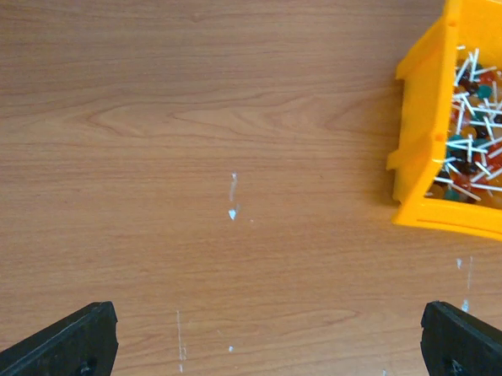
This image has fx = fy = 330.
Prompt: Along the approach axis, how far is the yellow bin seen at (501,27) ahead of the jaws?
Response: 0.229 metres.

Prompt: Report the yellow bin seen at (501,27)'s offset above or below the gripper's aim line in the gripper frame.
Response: Up by 0.090 metres.

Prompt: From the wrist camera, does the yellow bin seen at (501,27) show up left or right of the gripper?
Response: Right.

